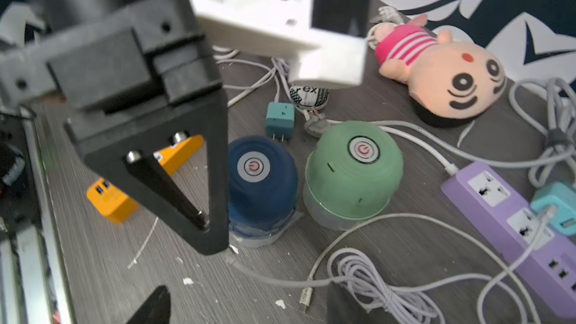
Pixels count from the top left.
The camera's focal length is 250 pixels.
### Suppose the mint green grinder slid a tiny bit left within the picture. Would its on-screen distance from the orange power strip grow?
no

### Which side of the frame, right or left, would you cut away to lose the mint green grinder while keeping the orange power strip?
right

